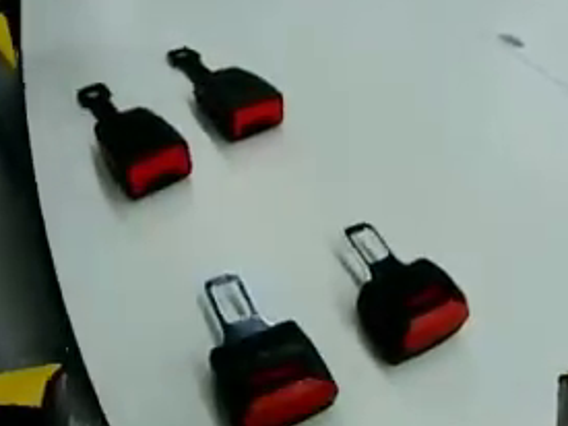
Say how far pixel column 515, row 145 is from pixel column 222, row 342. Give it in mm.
311mm
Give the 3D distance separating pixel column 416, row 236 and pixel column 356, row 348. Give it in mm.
94mm
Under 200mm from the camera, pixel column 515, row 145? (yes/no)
no
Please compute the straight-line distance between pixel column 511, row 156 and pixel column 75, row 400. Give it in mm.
377mm
